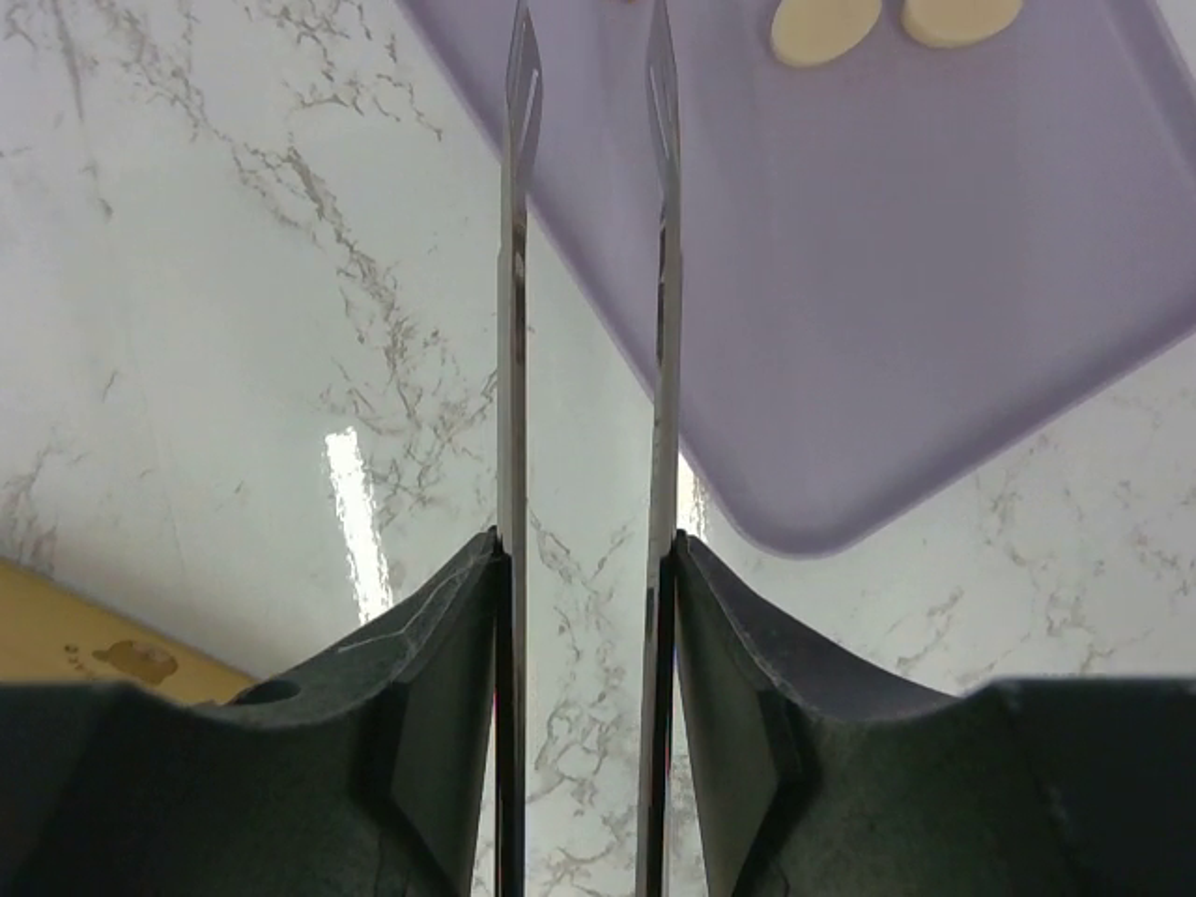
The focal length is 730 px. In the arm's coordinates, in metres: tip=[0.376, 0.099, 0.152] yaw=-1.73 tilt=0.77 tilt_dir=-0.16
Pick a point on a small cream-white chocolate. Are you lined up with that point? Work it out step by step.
Small cream-white chocolate: at (815, 32)
Spot straight below the gripper: (587, 471)
Error right in the image: about 0.079 m
Error up in the image: about 0.154 m
Image right, in the arm's axes = (cos(yaw), sin(yaw)) = (cos(-1.73), sin(-1.73)) = (-0.159, -0.987)
Image up, in the arm's axes = (-sin(yaw), cos(yaw)) = (0.987, -0.159)
Move = error right * image right + error up * image up = 0.079 * (-0.159, -0.987) + 0.154 * (0.987, -0.159) = (0.139, -0.102) m
Target = tip + move = (0.376, 0.099) + (0.139, -0.102) = (0.515, -0.003) m
Length of the move = sqrt(0.139^2 + (-0.102)^2) = 0.172 m
Lined up (within 0.02 m)? 0.172 >= 0.02, so no
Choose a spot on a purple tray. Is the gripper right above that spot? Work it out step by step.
Purple tray: at (940, 242)
Spot straight below the gripper: (587, 471)
Error right in the image: about 0.132 m
Error up in the image: about 0.086 m
Image right, in the arm's axes = (cos(yaw), sin(yaw)) = (cos(-1.73), sin(-1.73)) = (-0.159, -0.987)
Image up, in the arm's axes = (-sin(yaw), cos(yaw)) = (0.987, -0.159)
Move = error right * image right + error up * image up = 0.132 * (-0.159, -0.987) + 0.086 * (0.987, -0.159) = (0.064, -0.144) m
Target = tip + move = (0.376, 0.099) + (0.064, -0.144) = (0.440, -0.045) m
Length of the move = sqrt(0.064^2 + (-0.144)^2) = 0.158 m
Lined up (within 0.02 m)? 0.158 >= 0.02, so no
